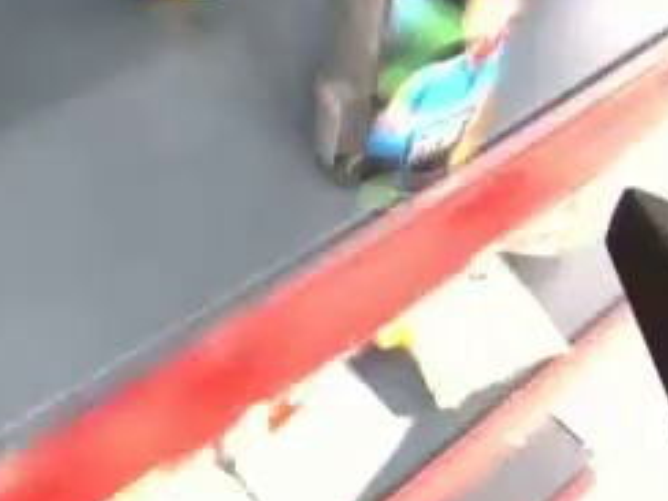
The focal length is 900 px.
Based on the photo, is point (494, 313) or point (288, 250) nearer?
point (288, 250)

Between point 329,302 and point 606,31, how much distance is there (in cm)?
20.7

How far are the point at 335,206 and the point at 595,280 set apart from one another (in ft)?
1.988

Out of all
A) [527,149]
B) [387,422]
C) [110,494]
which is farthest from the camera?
[387,422]

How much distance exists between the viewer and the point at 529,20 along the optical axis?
45.0 cm

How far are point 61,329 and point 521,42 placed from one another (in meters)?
0.259

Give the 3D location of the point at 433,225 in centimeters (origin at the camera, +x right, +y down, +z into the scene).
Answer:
(4.1, -1.0, 37.8)

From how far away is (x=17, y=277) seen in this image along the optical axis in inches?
12.96

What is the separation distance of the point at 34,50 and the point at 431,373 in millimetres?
489

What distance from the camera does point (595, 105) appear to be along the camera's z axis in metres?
0.418

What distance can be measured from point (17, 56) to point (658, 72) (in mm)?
307

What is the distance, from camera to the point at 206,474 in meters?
0.675

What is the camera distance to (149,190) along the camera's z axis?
0.363 meters

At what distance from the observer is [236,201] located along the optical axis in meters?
0.362

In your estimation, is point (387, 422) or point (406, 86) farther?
point (387, 422)

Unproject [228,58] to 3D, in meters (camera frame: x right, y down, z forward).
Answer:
(-0.050, -0.091, 0.420)

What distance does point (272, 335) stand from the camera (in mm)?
331

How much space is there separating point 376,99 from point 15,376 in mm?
171

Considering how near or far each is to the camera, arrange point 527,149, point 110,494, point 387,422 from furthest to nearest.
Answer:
point 387,422 > point 527,149 > point 110,494

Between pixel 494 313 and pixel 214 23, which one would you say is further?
pixel 494 313

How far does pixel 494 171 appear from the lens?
388 millimetres

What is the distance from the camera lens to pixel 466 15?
31.8 cm

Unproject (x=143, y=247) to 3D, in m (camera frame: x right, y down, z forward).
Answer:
(-0.075, 0.000, 0.343)
